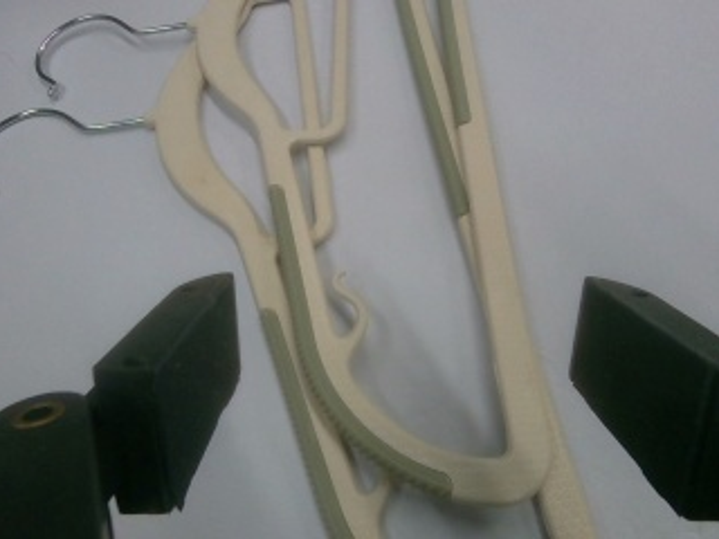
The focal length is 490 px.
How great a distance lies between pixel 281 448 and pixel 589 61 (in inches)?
7.96

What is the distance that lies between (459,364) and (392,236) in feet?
0.17

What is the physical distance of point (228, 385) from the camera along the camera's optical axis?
0.305 ft

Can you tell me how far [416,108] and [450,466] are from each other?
0.14 m

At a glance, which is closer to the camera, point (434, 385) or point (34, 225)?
point (434, 385)

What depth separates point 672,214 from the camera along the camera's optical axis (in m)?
0.17

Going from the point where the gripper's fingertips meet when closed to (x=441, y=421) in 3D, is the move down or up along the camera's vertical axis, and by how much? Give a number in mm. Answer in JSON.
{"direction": "down", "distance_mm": 37}

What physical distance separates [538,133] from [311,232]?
100 millimetres

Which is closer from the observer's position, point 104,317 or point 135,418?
point 135,418

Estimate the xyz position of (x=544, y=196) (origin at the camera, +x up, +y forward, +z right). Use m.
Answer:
(0.027, 0.181, 0.069)

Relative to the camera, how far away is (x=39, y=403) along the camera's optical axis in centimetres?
6.6

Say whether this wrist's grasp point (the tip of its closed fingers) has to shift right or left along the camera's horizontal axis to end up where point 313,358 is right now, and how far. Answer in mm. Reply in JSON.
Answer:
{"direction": "left", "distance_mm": 23}

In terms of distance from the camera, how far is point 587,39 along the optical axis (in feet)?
0.72

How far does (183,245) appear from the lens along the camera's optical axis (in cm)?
18.2

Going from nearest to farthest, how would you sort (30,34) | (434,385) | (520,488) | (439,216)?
(520,488) < (434,385) < (439,216) < (30,34)

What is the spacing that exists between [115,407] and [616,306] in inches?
3.20

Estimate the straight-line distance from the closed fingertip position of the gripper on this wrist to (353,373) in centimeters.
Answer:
5.1

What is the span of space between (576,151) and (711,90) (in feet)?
0.22

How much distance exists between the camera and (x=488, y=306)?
15.7 centimetres

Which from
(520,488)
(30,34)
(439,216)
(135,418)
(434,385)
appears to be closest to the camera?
(135,418)

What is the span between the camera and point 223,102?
214mm

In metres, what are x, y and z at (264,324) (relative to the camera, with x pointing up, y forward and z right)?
(-0.018, 0.161, -0.031)

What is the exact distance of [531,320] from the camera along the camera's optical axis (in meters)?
0.16

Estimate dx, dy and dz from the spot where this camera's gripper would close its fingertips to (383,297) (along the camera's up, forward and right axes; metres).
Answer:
(-0.001, 0.055, -0.001)

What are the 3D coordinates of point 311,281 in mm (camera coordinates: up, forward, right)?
(-4, 163, -16)

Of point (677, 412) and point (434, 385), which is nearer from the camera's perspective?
point (677, 412)

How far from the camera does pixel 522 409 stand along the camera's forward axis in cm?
14.0
